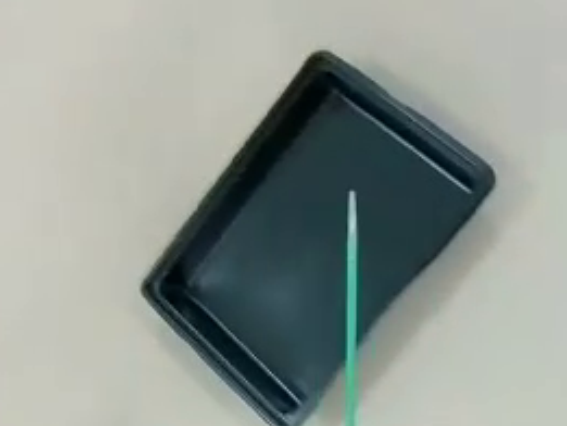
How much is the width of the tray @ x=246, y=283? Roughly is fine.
13cm
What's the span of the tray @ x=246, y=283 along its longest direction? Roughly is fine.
19cm
